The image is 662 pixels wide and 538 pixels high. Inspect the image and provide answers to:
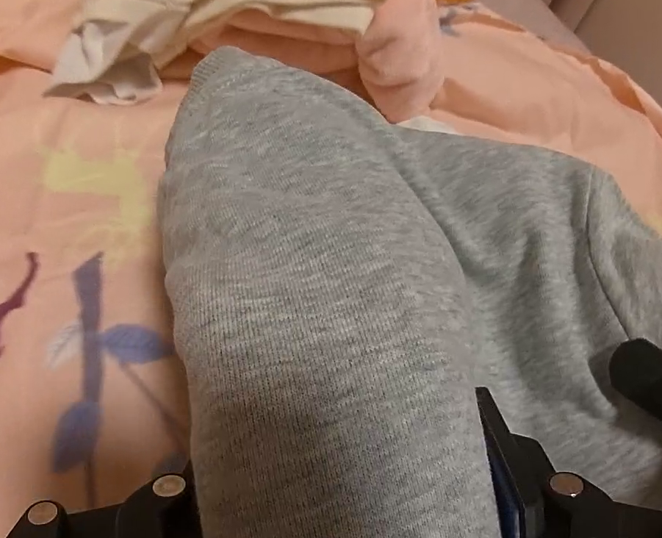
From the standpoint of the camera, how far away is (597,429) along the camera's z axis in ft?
0.415

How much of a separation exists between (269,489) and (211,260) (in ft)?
0.171

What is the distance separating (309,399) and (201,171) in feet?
0.255

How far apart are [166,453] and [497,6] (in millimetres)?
824

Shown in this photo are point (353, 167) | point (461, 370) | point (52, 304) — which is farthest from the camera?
point (52, 304)

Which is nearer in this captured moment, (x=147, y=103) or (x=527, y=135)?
(x=147, y=103)

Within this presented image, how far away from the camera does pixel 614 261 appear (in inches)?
5.86

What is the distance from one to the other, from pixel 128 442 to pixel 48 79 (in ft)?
0.851

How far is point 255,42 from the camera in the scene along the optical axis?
289 millimetres

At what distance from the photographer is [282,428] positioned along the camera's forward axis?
74 millimetres

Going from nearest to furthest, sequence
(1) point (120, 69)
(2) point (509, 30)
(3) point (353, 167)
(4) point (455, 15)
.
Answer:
(3) point (353, 167) < (1) point (120, 69) < (4) point (455, 15) < (2) point (509, 30)

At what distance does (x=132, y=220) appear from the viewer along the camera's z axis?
21.7cm

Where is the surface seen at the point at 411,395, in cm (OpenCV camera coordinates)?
(1.5, 2.3, 7.9)

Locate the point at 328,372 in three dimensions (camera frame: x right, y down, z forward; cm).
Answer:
(-0.1, 1.8, 7.9)

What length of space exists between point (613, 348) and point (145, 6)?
0.312 meters

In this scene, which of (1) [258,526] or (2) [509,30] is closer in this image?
(1) [258,526]

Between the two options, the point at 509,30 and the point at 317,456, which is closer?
the point at 317,456

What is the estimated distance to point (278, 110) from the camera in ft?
0.445

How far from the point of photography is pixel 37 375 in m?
0.153

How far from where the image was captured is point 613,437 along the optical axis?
12.4 centimetres

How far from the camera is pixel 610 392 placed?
0.421 feet

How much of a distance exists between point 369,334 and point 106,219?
18.0 centimetres

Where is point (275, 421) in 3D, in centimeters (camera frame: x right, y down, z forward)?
(-1.0, 2.6, 7.5)
